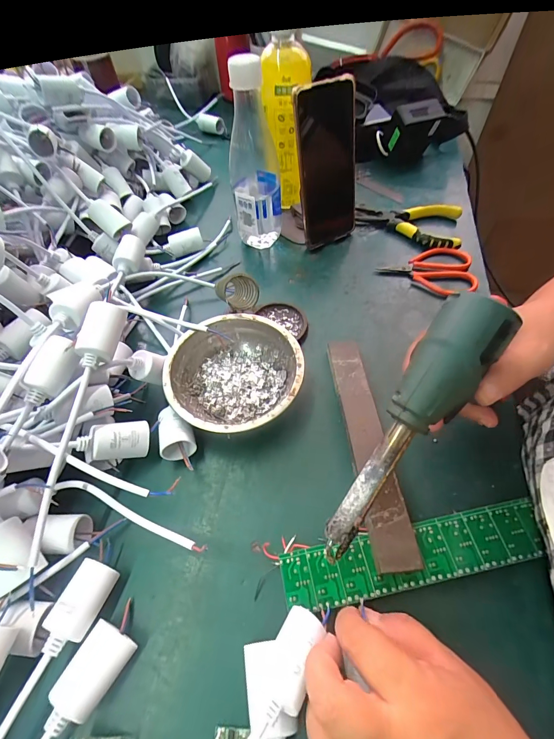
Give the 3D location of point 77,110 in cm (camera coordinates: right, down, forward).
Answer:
(-24.8, -32.1, 41.5)

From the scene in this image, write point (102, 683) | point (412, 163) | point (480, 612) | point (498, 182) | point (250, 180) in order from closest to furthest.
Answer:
point (102, 683)
point (480, 612)
point (250, 180)
point (412, 163)
point (498, 182)

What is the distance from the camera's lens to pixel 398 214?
446 mm

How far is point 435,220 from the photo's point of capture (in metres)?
0.453

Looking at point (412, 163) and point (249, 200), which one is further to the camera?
point (412, 163)

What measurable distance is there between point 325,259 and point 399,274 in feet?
0.312

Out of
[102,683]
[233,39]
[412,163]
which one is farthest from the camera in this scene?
[233,39]

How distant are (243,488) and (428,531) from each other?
15.0 cm

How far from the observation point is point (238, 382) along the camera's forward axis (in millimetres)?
329

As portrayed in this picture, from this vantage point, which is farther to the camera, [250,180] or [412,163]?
[412,163]

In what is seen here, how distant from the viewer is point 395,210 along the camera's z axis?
1.507 ft

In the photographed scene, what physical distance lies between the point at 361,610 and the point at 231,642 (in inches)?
3.70

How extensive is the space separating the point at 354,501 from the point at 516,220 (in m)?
0.825

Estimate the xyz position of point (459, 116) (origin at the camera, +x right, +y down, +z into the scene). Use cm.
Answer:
(25.4, -35.1, 46.6)

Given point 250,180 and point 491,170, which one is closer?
point 250,180

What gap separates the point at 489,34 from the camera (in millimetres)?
509

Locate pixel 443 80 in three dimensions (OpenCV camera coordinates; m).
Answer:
(0.250, -0.435, 0.505)

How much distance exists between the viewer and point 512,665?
0.222 metres

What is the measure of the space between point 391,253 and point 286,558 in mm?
368

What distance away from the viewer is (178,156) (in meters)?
0.517

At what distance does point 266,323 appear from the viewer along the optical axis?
345 millimetres

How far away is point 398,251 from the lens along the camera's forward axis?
1.413 ft

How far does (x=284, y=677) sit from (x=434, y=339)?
8.38 inches
